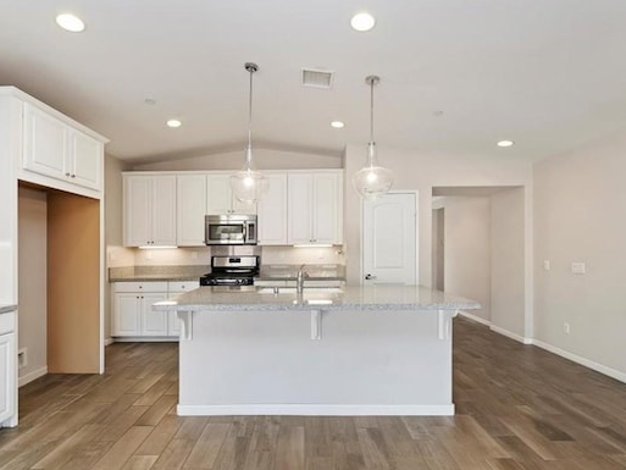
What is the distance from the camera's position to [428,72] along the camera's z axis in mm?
3100

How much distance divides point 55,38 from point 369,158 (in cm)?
244

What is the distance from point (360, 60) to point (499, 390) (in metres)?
3.12

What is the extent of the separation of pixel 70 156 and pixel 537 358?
5.39 metres

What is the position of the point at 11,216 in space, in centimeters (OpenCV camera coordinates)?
(-217, -13, 262)

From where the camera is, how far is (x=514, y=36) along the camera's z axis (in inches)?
101

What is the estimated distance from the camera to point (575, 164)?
14.9ft

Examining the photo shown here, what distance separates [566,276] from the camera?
15.2ft

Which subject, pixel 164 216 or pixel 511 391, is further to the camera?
pixel 164 216

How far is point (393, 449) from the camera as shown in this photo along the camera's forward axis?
97.5 inches

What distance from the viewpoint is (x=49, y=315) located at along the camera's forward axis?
3797mm

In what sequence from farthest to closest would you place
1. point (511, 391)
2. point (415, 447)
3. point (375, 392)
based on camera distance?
1. point (511, 391)
2. point (375, 392)
3. point (415, 447)

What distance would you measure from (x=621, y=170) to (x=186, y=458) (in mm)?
4602

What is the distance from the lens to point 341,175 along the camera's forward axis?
17.9ft

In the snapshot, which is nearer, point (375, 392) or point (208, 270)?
point (375, 392)

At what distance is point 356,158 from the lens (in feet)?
16.8

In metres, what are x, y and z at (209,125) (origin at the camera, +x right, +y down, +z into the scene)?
(-1.22, -1.29, 4.44)

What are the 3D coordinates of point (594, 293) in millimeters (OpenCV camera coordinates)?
(2981, 625, 4234)

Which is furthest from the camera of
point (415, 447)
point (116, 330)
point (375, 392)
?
point (116, 330)

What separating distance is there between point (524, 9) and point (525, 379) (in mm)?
3286

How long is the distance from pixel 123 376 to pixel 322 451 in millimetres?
2411

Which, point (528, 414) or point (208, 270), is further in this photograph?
point (208, 270)

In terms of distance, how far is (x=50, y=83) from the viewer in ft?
10.2
